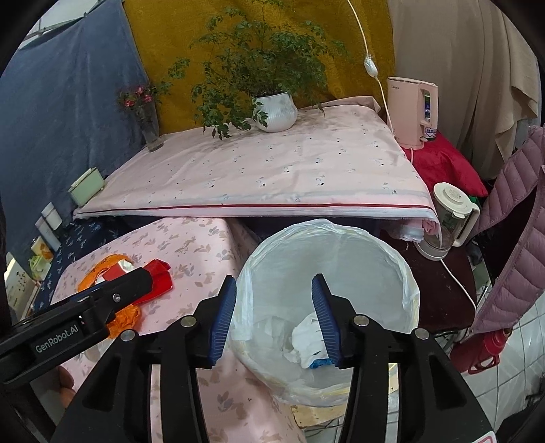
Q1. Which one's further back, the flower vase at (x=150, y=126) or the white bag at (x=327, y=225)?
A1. the flower vase

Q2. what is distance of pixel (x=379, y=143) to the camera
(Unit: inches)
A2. approx. 19.7 in

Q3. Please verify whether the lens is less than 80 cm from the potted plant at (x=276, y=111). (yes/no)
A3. yes

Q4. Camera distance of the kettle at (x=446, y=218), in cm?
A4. approx. 44.5 cm

